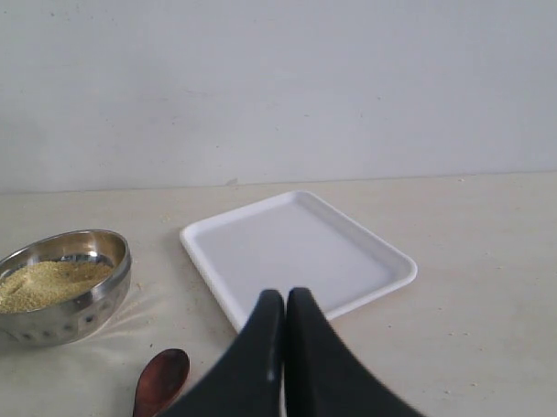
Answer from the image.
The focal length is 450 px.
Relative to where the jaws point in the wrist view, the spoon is 19.7 cm down.
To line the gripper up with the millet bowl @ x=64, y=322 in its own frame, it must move 16.8 cm down.
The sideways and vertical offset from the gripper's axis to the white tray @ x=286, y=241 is 0.4 cm right and 16.8 cm down.
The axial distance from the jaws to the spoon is 19.8 cm.
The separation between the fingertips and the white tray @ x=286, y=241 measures 43.2 cm.
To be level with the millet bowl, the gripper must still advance 23.8 cm.
